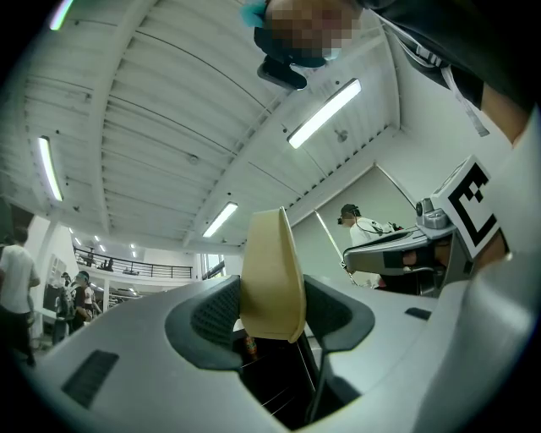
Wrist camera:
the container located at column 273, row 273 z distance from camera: 0.1 m
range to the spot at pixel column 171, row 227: 3.1 m
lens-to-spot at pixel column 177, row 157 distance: 1.8 m
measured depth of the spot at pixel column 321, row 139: 2.1 m
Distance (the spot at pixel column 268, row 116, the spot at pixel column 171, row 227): 3.6 m
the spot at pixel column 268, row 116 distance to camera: 1.6 m
